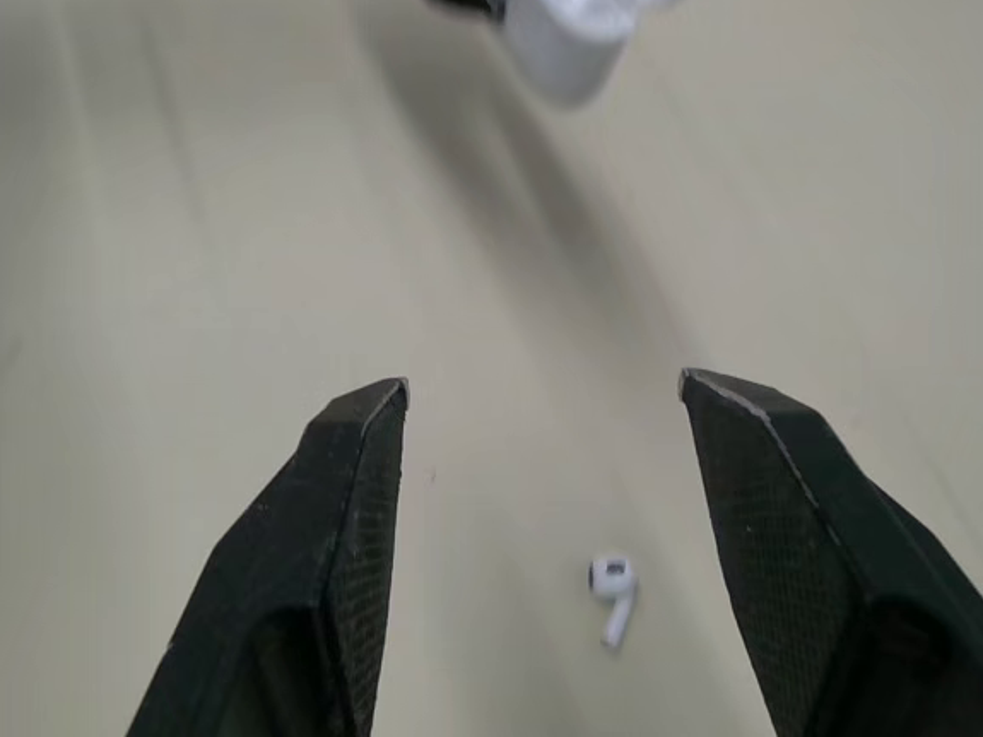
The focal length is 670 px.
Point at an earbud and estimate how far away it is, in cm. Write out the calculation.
Location: (614, 582)
Endpoints: (612, 558), (612, 648)
Size in the image = 648 - 558 = 90 px
Physical size ≈ 3.0 cm
Depth = focal length × physical size / size in the image = 670 × 3.0 / 90 = 22.3 cm
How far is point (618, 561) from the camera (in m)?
0.239
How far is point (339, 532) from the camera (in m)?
0.064
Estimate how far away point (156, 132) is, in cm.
31.3
